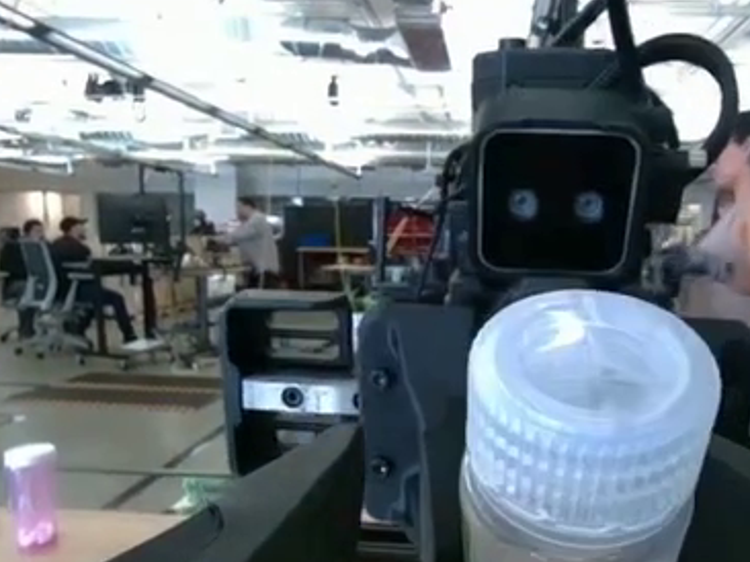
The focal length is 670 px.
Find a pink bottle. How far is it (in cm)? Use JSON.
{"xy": [29, 458], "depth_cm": 40.9}
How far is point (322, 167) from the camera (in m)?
5.401
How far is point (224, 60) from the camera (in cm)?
507.7
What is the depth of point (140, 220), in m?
5.358
